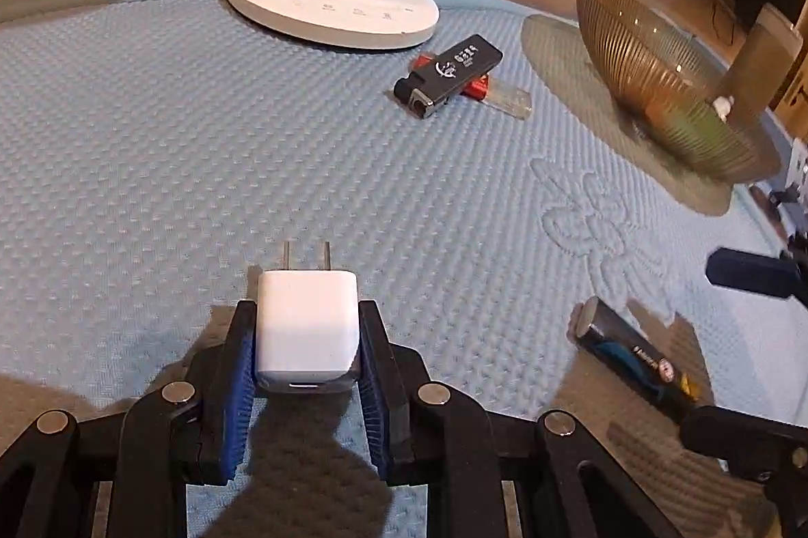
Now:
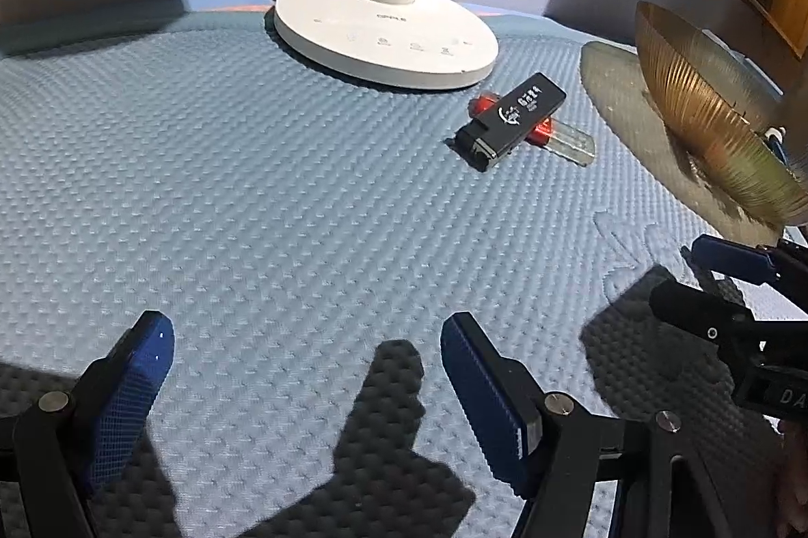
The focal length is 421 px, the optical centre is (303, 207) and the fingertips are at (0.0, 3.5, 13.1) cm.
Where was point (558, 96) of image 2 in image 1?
[494, 55]
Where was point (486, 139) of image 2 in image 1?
[423, 89]
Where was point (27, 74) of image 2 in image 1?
out of view
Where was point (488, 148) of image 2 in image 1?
[425, 97]
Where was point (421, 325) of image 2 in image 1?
[363, 251]
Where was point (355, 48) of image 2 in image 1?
[302, 13]
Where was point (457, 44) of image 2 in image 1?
[399, 11]
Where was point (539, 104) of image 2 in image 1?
[475, 60]
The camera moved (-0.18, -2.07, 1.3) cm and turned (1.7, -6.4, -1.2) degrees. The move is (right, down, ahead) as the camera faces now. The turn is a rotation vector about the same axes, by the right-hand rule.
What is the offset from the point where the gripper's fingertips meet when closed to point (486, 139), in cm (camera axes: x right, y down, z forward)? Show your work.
Match in image 1: (423, 89)
Lens distortion: small
Without the rotation = (423, 89) rotated by (-1.7, 6.4, 1.2) degrees = (477, 101)
Disparity in y = 101 − 139 = -38 px
Pixels from centre = 101 − 207 = -106 px
Depth = (focal length × move down − pixels from centre × move ahead) ÷ disparity = (421 × (-2.07) − (-106) × 1.3) ÷ (-38) = (-871.47 − (-137.8)) ÷ (-38) = -733.67 ÷ (-38) = 19.3 cm
Right of the camera ≈ 9.0 cm
Down from the camera ≈ -3.4 cm
From the fingertips = (right, down, depth) − fingertips = (9.0, -3.4, 19.3) − (0.0, 3.5, 13.1) = (9.0, -6.9, 6.2) cm
If I closed now, would that point be between the fingertips? no
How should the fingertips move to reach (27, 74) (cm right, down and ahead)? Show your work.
Match in image 1: out of view, so can't triangulate
Depth ≈ 21.4 cm
Right of the camera ≈ -17.5 cm
Down from the camera ≈ -8.4 cm
From the fingertips = (right, down, depth) − fingertips = (-17.5, -8.4, 21.4) − (0.0, 3.5, 13.1) = (-17.5, -11.9, 8.3) cm
If I closed now, would that point be between the fingertips? no
